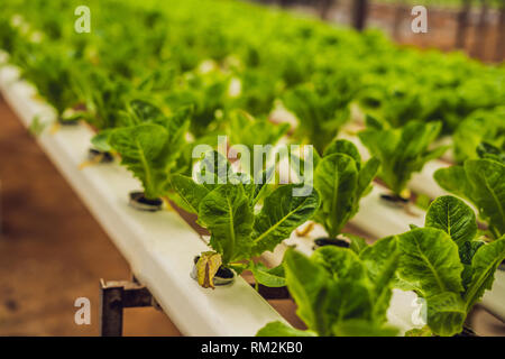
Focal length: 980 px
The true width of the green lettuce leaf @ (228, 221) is 64 millimeters.
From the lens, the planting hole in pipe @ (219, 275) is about 1215 millimeters away.
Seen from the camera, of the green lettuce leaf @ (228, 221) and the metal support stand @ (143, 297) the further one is the metal support stand.
